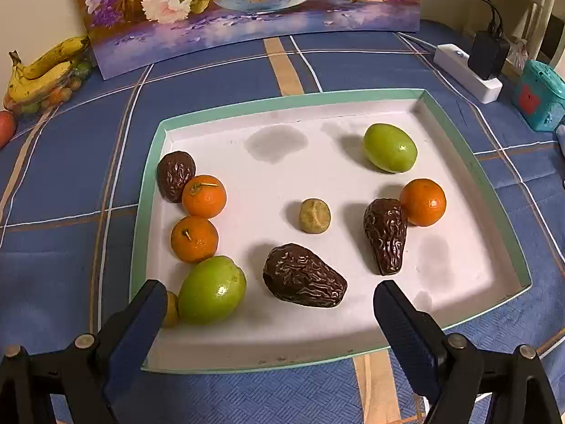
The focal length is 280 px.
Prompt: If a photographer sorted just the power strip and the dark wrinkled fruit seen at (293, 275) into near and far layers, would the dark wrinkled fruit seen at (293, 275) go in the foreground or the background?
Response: the foreground

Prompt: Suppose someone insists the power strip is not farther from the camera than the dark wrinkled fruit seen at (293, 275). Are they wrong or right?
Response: wrong

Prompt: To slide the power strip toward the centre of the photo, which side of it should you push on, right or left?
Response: right

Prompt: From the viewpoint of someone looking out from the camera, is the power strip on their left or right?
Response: right

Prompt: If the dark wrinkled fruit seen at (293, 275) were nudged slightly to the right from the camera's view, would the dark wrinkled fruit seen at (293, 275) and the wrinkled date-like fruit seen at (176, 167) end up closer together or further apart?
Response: further apart

